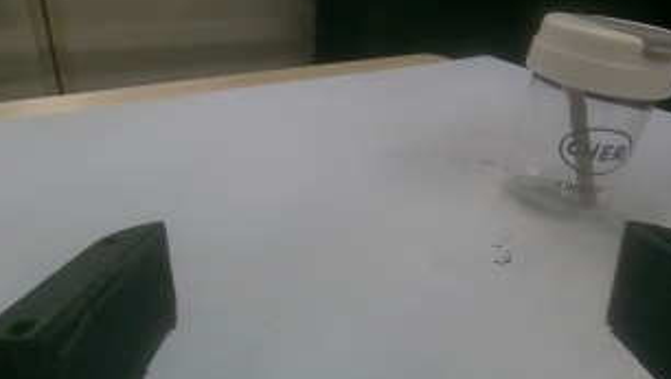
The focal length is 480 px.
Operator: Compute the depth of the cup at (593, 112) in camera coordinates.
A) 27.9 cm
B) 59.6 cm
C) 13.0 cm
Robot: A)
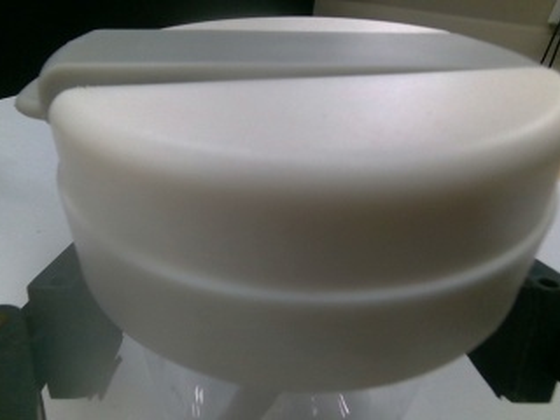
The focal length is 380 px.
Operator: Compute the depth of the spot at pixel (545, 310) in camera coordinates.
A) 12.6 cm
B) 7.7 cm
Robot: B)
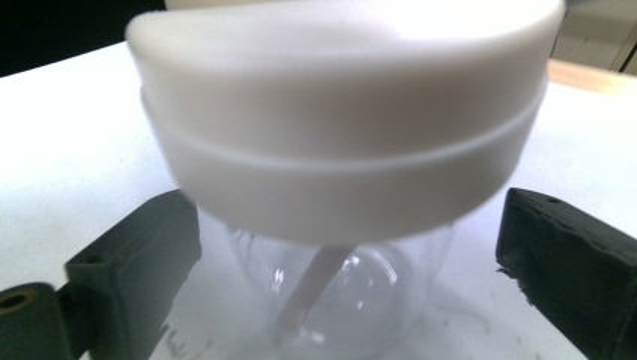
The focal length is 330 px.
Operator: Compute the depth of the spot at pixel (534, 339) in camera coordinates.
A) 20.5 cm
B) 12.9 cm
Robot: B)
